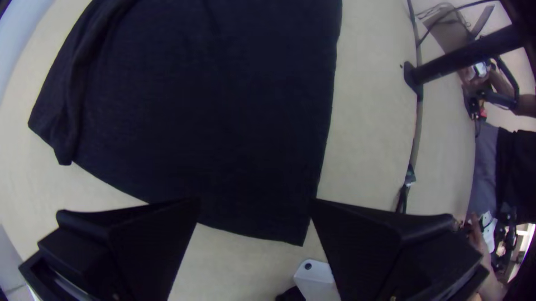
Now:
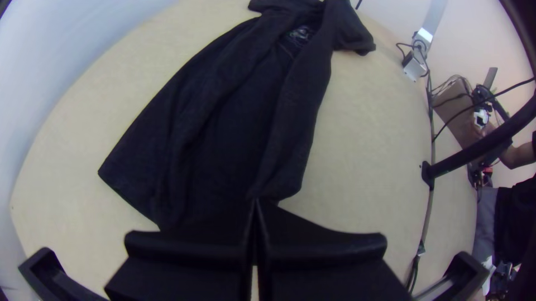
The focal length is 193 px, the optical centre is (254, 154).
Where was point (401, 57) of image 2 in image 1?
out of view
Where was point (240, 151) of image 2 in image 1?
[135, 52]
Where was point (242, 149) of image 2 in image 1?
[137, 49]
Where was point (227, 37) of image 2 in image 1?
out of view
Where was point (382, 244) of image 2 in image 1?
on the gripper
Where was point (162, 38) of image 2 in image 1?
out of view
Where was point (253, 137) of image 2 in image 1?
[151, 35]
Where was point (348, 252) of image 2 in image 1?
on the gripper
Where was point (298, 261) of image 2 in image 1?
on the gripper
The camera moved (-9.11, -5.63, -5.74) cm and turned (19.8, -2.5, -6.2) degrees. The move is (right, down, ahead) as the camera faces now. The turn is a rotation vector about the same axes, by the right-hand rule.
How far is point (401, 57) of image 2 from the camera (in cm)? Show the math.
Match in image 1: out of view, so can't triangulate
Depth by eye: about 43.6 cm
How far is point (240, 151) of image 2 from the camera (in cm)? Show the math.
Match in image 1: (135, 52)
Lens distortion: too large to triangulate
Depth by eye: about 24.6 cm
